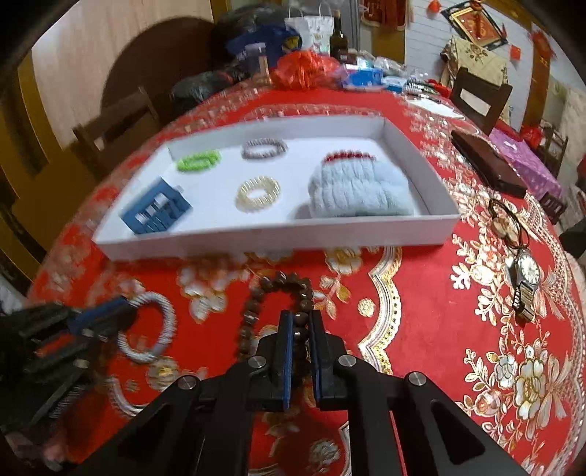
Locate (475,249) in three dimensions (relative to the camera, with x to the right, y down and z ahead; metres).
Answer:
(0.163, -0.010, 0.156)

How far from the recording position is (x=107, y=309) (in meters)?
0.126

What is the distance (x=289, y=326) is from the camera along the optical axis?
0.339 feet

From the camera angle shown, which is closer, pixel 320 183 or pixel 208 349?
pixel 208 349

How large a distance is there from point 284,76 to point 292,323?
2.378 feet

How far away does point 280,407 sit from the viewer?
6.4 cm

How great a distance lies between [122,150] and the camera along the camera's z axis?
0.603 meters

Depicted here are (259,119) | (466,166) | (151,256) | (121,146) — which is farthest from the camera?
(121,146)

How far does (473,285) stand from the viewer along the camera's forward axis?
13.6cm

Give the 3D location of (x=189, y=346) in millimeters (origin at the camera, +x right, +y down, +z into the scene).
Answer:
(-71, 58, 133)

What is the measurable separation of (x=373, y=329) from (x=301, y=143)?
251mm

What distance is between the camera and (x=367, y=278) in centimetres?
15.2

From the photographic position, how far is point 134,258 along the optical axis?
0.183 meters

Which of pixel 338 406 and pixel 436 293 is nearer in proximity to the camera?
pixel 338 406

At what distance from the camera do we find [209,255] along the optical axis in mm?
177

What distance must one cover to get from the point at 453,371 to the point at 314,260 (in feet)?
0.417

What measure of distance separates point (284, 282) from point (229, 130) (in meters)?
0.253
